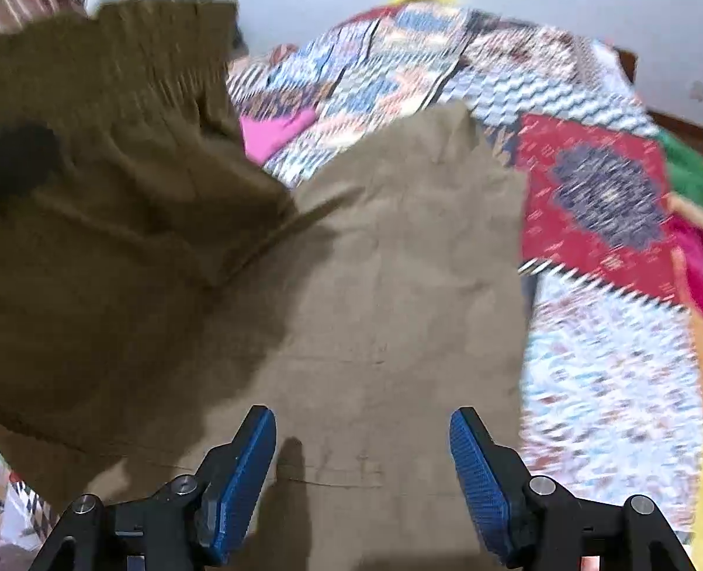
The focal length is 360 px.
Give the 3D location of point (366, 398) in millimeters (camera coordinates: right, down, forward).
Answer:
(7, 52, 162)

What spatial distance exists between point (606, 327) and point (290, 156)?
0.327m

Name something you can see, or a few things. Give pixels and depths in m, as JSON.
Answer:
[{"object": "pants", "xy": [400, 290], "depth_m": 0.200}, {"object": "patchwork quilt", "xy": [605, 361], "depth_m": 0.169}]

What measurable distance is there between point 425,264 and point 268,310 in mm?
94

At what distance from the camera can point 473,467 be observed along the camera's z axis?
8.4 centimetres

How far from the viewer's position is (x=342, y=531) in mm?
119

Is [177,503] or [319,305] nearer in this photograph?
[177,503]

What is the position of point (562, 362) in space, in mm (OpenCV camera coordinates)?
(120, 41, 177)

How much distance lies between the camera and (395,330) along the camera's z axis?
0.184 m

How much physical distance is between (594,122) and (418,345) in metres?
0.328

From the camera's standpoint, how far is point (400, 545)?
0.367 ft

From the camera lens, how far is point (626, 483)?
0.395 feet

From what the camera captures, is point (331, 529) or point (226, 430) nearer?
point (331, 529)

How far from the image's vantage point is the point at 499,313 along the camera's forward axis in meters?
0.187

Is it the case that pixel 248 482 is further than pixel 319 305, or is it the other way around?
pixel 319 305

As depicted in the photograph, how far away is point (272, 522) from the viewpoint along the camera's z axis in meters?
0.123

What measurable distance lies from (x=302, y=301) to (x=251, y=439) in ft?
0.382

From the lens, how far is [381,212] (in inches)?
9.52
